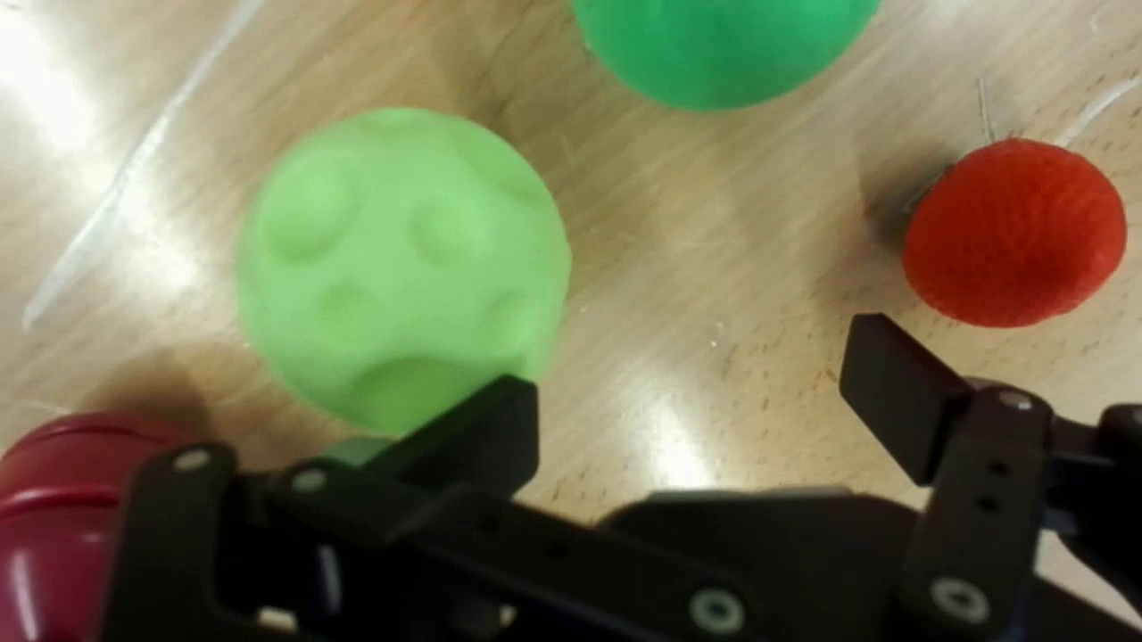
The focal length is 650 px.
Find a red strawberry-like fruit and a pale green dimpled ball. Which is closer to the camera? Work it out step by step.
Red strawberry-like fruit: at (1013, 234), depth ≈ 14.2 cm
Pale green dimpled ball: at (401, 259), depth ≈ 11.8 cm
Compare the depths: 11.8 < 14.2
Closer to the camera: pale green dimpled ball
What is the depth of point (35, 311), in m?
0.16
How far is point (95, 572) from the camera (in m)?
0.13
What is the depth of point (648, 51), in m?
0.11
